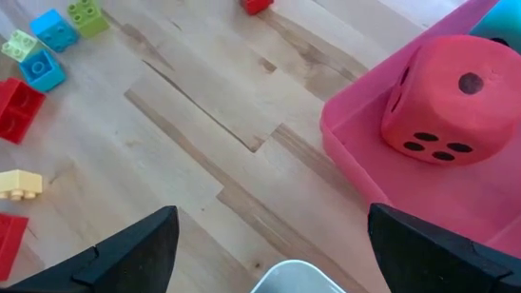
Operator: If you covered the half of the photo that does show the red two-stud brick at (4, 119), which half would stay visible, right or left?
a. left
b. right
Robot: b.
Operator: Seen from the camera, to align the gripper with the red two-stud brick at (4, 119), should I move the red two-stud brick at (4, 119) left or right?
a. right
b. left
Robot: a.
